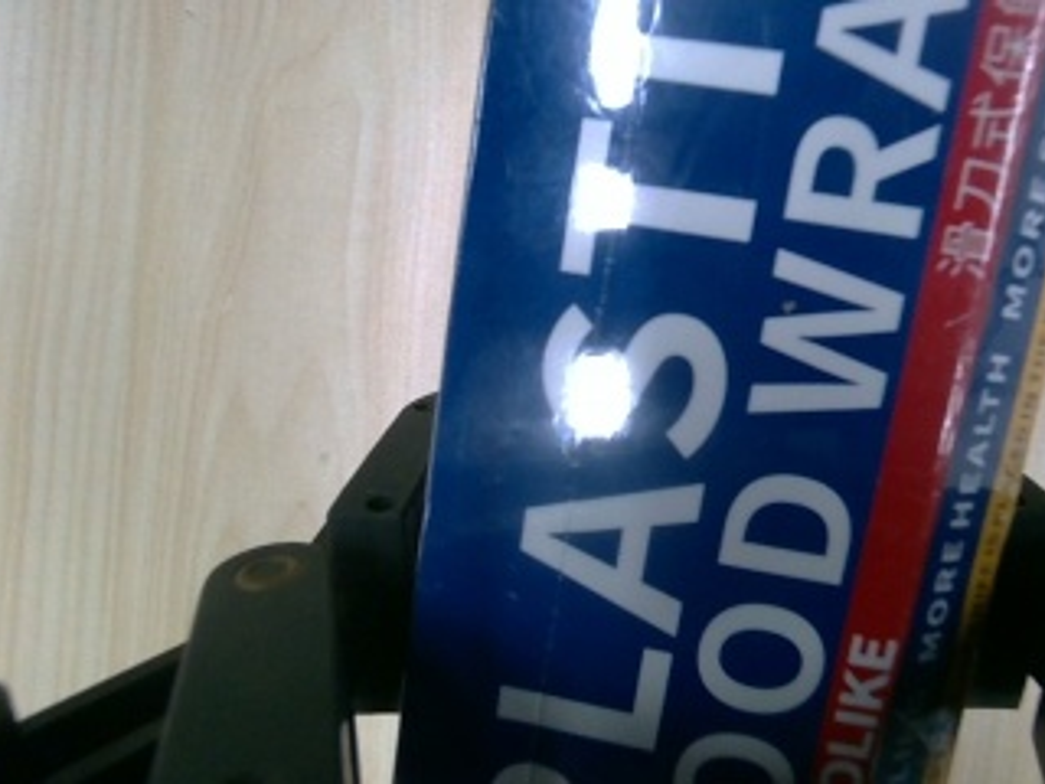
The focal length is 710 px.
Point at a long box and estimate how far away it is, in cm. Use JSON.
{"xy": [778, 178], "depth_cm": 5.3}
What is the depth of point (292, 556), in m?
0.071
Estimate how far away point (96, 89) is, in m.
0.196
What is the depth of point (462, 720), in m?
0.067
